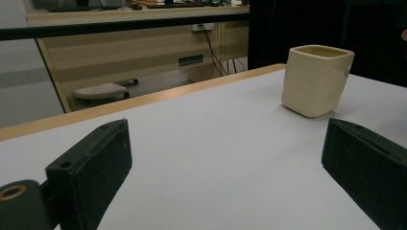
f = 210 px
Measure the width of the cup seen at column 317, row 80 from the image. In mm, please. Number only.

98

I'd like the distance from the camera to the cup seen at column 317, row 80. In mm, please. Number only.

321

